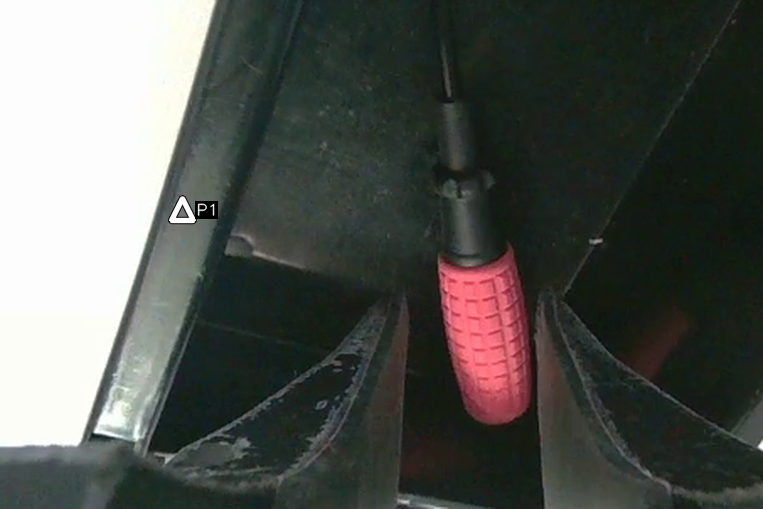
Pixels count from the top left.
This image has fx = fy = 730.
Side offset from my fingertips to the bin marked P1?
4.3 cm to the left.
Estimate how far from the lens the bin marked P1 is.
About 10.9 cm.
